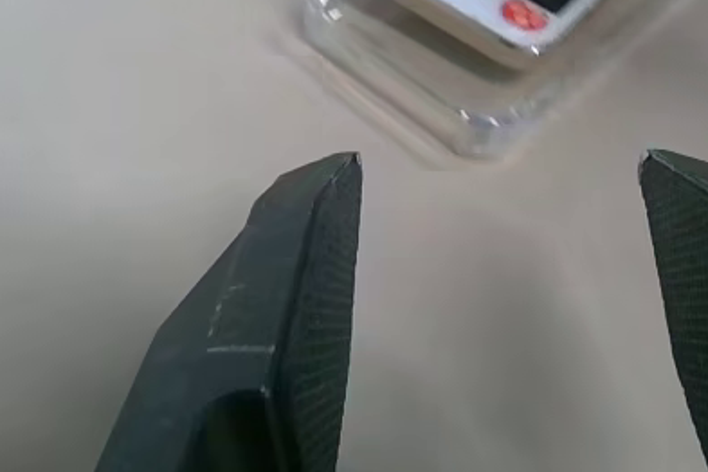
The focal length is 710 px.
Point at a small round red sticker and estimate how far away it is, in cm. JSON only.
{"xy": [519, 15], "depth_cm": 16.3}
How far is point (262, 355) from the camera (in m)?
0.061
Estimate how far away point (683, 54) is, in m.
0.188
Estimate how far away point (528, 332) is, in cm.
12.5
